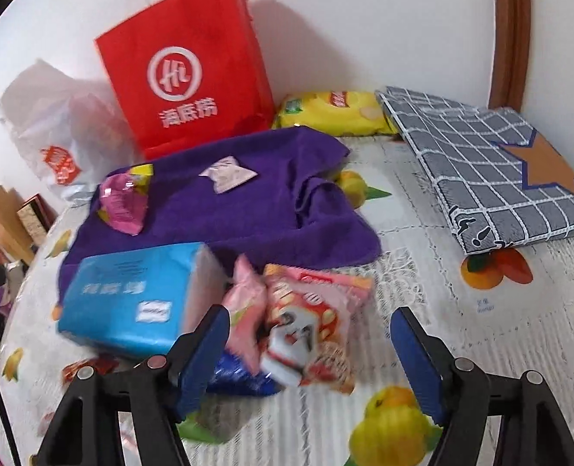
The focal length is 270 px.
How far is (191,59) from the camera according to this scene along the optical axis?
282mm

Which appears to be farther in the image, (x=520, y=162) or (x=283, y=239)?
(x=520, y=162)

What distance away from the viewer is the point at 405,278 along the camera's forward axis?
0.197 meters

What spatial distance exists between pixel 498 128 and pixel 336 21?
0.317m

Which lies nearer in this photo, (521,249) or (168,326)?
(168,326)

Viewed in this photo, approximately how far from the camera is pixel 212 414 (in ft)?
0.501

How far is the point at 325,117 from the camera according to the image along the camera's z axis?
0.359 meters

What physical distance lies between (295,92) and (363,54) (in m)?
0.140

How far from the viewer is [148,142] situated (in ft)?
1.249

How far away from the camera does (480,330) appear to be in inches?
5.88

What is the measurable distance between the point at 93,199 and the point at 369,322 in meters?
0.411

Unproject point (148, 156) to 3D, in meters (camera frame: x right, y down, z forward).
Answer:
(-0.238, -0.130, 0.397)

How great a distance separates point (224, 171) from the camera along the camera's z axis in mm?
321

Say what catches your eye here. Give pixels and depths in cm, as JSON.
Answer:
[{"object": "yellow chips bag", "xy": [334, 113], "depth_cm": 35.9}, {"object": "red paper bag", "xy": [188, 72], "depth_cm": 29.6}, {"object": "tissue pack", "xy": [131, 297], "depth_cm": 16.5}, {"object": "folded grey checked cloth", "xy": [499, 171], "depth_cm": 23.7}]

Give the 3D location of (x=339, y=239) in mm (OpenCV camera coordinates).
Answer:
(43, 6, 218)

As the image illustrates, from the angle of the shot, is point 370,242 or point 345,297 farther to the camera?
point 370,242

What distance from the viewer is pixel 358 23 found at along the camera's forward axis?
1.069 ft

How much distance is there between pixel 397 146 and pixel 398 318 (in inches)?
12.03
